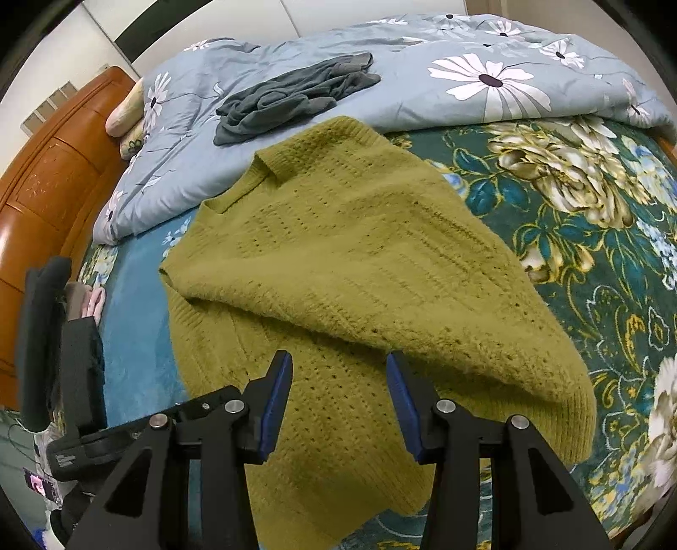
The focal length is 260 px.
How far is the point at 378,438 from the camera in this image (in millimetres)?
148

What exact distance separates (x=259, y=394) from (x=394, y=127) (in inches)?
14.87

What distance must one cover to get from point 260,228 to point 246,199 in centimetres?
9.6

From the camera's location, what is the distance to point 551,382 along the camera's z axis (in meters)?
0.11

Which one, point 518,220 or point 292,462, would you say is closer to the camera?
point 292,462

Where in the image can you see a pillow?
[127,109]

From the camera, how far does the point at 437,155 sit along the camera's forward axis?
0.29 meters

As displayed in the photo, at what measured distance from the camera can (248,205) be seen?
1.151 feet

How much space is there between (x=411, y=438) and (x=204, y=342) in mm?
244

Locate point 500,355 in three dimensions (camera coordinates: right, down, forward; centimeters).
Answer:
(9.6, 3.9, 12.7)

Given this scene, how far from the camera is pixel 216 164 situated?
0.40 metres

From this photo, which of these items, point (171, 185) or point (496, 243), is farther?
point (171, 185)

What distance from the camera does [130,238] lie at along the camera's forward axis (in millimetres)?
523

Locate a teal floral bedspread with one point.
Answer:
(593, 275)

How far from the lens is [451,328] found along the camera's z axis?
144mm

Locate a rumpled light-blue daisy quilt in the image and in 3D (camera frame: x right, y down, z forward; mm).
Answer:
[422, 85], at (136, -327, 302)

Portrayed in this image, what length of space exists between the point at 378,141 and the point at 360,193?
0.297ft

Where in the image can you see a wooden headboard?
[50,190]

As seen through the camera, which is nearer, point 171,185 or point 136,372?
point 136,372

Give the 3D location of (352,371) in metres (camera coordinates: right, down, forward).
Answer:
(0.010, 0.057, 0.175)

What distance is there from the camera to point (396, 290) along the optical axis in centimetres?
18.4

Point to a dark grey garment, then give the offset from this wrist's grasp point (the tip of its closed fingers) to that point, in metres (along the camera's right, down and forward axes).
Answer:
(296,93), offset (-0.070, -0.363, 0.208)
